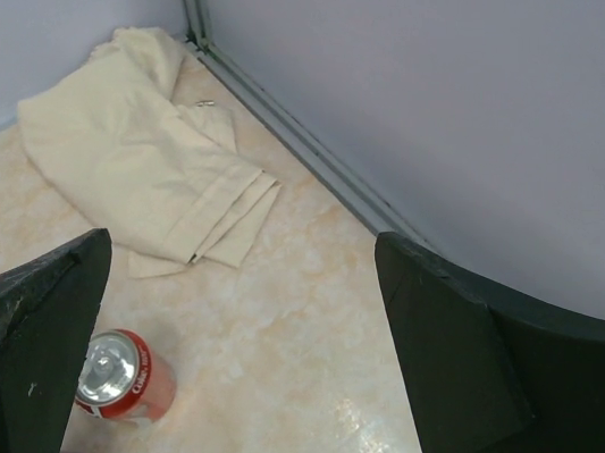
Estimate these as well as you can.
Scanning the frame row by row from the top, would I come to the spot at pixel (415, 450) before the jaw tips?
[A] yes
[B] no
[B]
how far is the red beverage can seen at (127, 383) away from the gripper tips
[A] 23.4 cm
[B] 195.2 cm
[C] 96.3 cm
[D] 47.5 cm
[A]
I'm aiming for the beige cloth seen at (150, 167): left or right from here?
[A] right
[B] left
[B]
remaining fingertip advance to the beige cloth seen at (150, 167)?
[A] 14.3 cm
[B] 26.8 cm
[B]
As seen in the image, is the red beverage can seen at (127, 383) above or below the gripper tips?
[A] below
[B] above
[A]
